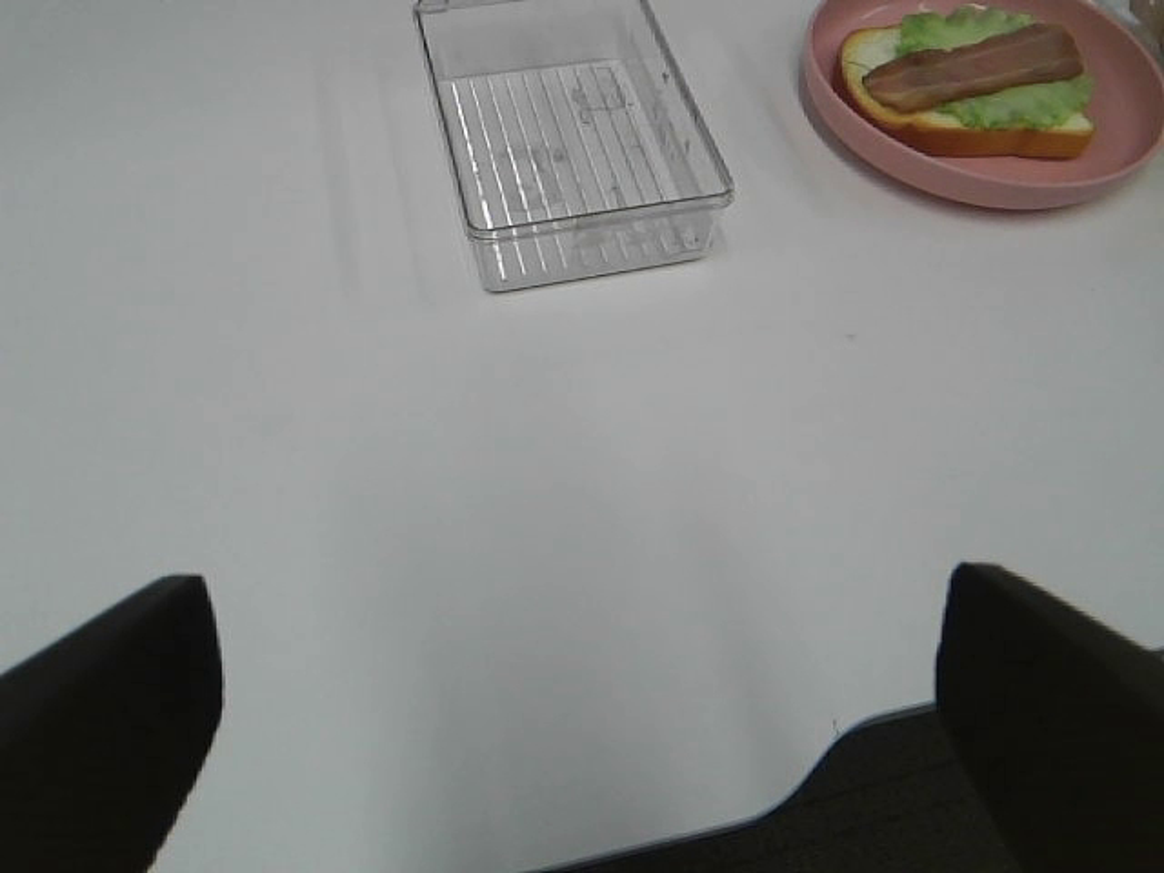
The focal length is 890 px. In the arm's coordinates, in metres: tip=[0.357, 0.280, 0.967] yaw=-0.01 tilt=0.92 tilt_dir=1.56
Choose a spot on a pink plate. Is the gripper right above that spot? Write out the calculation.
Pink plate: at (946, 179)
Spot straight below the gripper: (558, 835)
Offset right in the picture: about 0.205 m
Offset up in the picture: about 0.321 m
Picture right, in the arm's axes = (cos(yaw), sin(yaw)) = (cos(-0.01), sin(-0.01)) = (1.000, -0.010)
Picture up, in the arm's axes = (-sin(yaw), cos(yaw)) = (0.010, 1.000)
Move = offset right * picture right + offset up * picture up = 0.205 * (1.000, -0.010) + 0.321 * (0.010, 1.000) = (0.208, 0.319) m
New position = tip + move = (0.357, 0.280) + (0.208, 0.319) = (0.565, 0.599) m
Length of the move = sqrt(0.208^2 + 0.319^2) = 0.381 m
Lined up (within 0.02 m)? 0.381 >= 0.02, so no
